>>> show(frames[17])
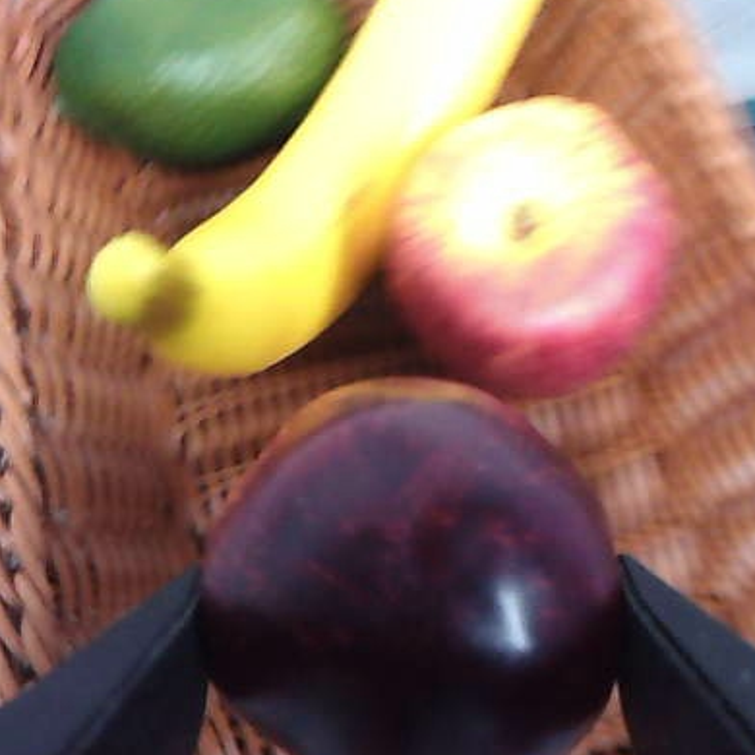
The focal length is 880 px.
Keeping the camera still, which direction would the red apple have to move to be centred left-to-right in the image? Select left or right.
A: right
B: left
B
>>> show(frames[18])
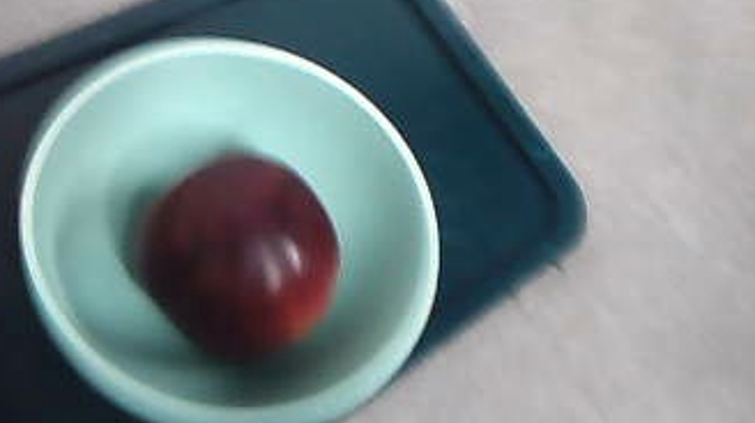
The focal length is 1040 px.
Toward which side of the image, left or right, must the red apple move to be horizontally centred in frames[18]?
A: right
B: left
A
